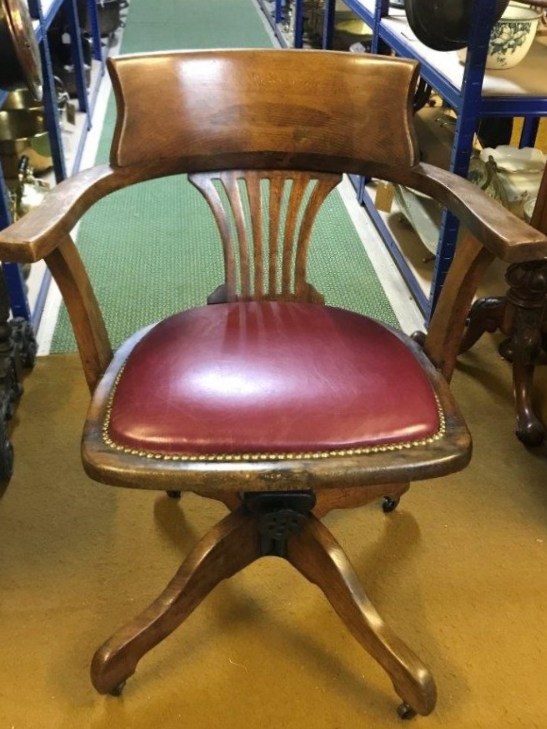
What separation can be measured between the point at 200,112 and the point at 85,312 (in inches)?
15.5

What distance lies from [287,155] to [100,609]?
2.78 ft

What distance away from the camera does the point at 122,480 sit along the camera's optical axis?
0.92 metres

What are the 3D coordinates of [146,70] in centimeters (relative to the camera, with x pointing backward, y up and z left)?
(-119, 46, 20)

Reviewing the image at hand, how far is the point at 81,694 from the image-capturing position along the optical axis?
1.20 metres

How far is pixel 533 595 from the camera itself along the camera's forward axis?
1.37m

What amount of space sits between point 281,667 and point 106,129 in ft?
9.35

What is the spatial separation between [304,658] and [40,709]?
1.40 feet

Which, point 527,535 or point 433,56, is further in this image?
point 433,56

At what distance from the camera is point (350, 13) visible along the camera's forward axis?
4.45 metres

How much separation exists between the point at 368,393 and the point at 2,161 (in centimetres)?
186

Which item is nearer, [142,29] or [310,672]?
[310,672]

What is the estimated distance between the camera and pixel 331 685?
1.22 m

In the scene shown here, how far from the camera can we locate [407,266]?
7.57 feet

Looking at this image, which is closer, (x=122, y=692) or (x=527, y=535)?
(x=122, y=692)

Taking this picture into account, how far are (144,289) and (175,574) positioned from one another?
1194mm

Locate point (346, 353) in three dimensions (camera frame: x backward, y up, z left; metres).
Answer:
(-1.09, 0.02, -0.10)

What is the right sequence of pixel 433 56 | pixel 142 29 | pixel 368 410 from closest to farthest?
1. pixel 368 410
2. pixel 433 56
3. pixel 142 29

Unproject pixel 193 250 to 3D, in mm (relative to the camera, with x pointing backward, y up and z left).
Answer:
(-2493, 372, 261)

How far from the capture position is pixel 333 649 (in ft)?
4.18

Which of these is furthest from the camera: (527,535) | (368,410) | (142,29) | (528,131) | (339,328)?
(142,29)

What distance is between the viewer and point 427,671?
3.75 ft

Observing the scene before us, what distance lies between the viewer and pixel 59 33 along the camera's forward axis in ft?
11.3
